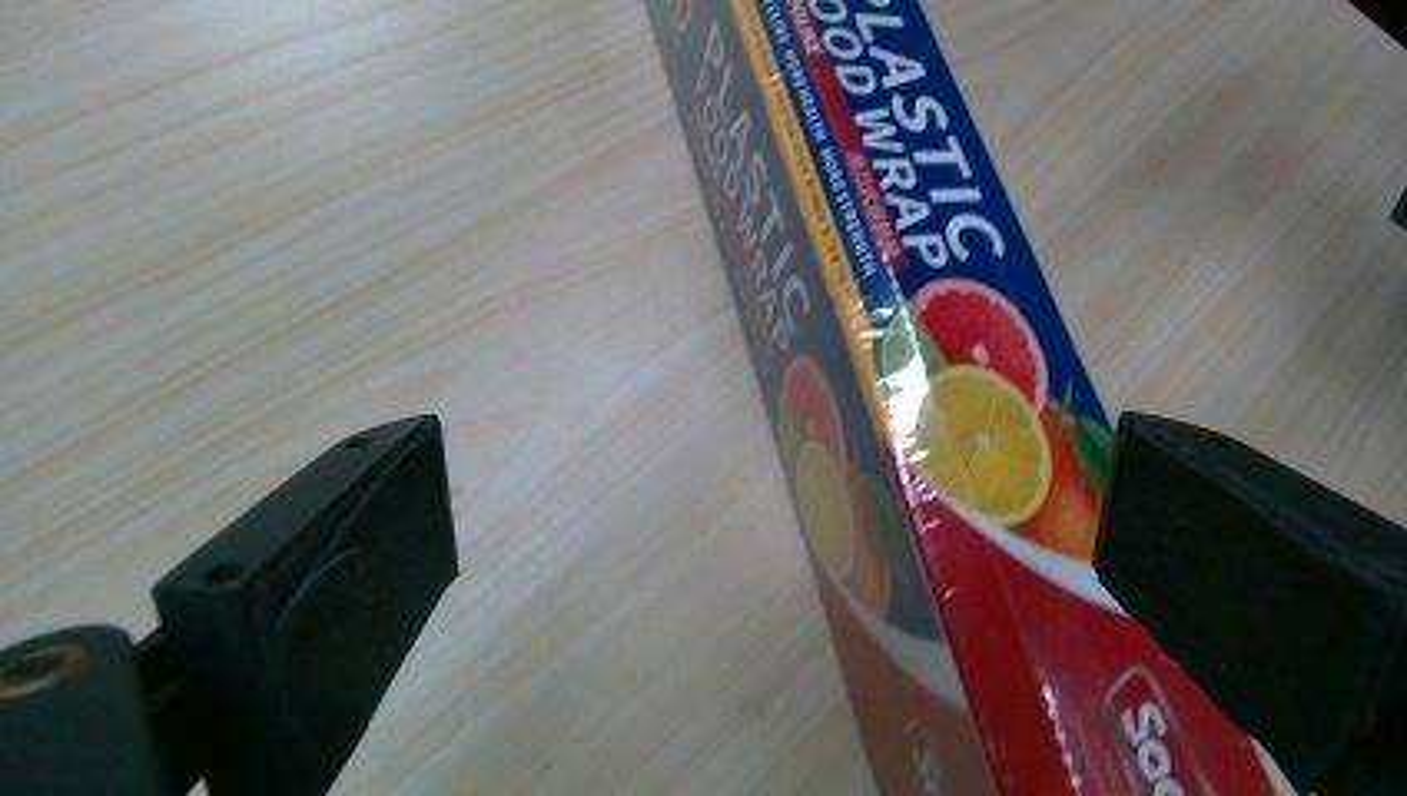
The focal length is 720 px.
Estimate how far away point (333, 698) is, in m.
0.067
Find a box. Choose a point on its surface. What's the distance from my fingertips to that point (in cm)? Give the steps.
Where the fingertips would meet: at (765, 446), depth ≈ 11.4 cm
Box: at (1023, 698), depth ≈ 12.2 cm
Ahead = object depth − fingertip depth = 12.2 − 11.4 = 0.8 cm
Right of the fingertips ≈ 4.5 cm
Down from the fingertips ≈ 4.4 cm
Distance = √(ahead² + right² + down²) = √(0.8² + 4.5² + 4.4²) = 6.3 cm
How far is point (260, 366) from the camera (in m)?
0.169
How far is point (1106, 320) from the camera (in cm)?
22.5
